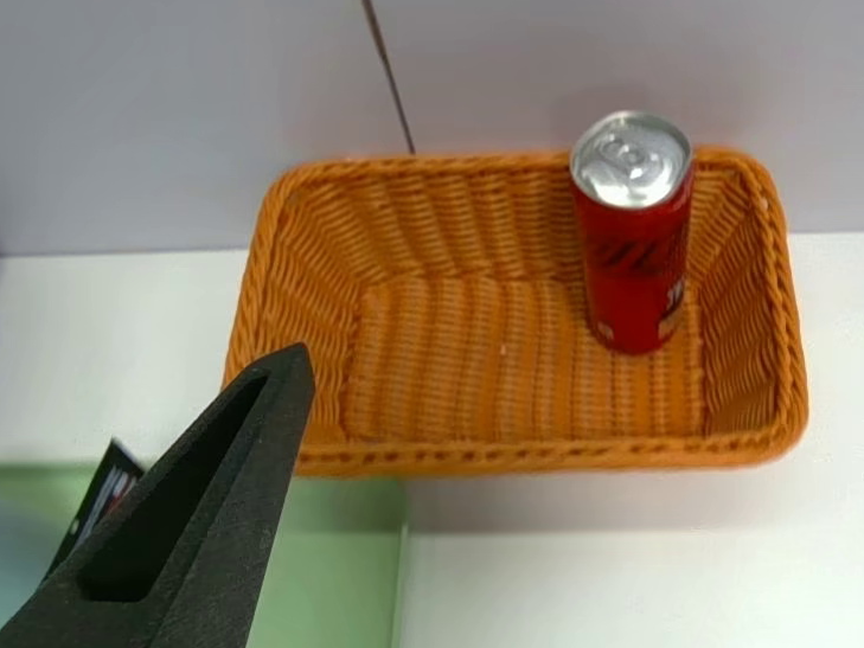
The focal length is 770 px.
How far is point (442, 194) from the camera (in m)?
0.465
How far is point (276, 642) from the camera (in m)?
0.424
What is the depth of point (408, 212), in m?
0.475
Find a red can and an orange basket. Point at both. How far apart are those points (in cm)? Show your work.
Red can: pixel (634, 243), depth ≈ 36.2 cm
Orange basket: pixel (482, 347), depth ≈ 48.8 cm
Offset across the image ≈ 9.0 cm
Depth offset = 48.8 - 36.2 = 12.6 cm
Total distance = √(offset across the image² + depth offset²) = √(9.0² + 12.6²) = 15.5 cm
